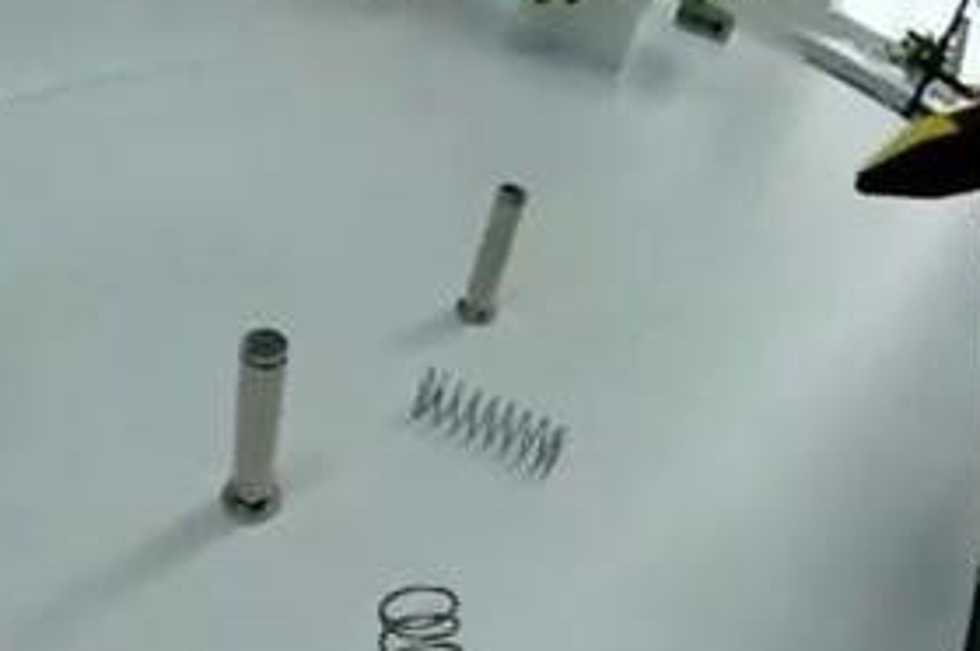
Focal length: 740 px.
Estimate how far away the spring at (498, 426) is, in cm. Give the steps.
Actual size ≈ 5.4 cm
Endpoints: (416, 389), (559, 455)
Size in pixels = √((559 - 416)² + (455 - 389)²) = 157 px
Depth = focal length · actual size / size in pixels = 740 · 5.4 / 157 = 25.5 cm
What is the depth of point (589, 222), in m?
0.401
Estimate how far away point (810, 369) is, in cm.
34.6
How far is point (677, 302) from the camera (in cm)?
35.8
